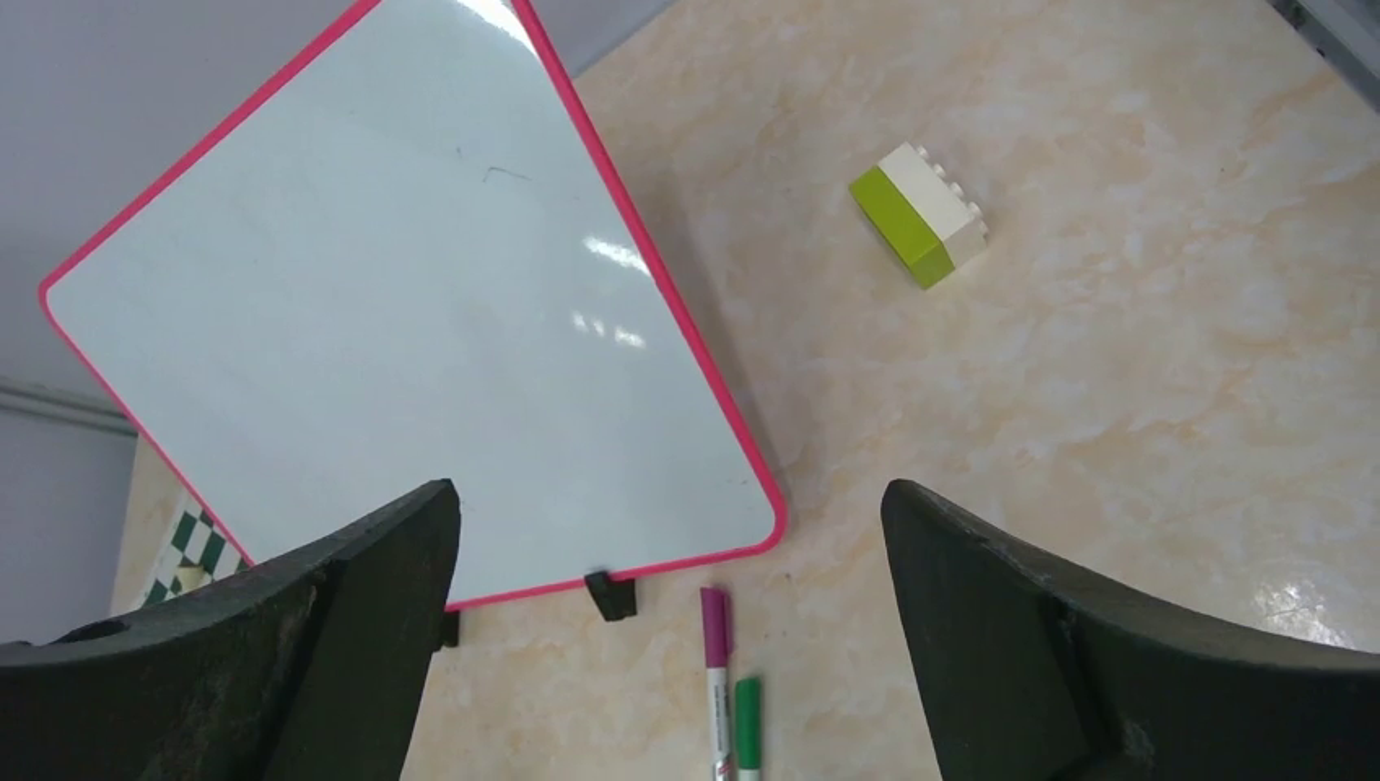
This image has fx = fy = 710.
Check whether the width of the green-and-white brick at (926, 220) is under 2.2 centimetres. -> no
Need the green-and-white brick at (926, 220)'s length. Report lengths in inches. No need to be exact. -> approx. 3 inches
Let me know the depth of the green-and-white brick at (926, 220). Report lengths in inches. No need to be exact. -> approx. 14 inches
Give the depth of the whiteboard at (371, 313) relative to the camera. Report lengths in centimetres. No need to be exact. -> approx. 36 centimetres
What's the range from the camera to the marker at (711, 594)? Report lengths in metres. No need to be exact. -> approx. 0.38 metres
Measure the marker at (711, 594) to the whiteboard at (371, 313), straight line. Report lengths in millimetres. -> approx. 231 millimetres
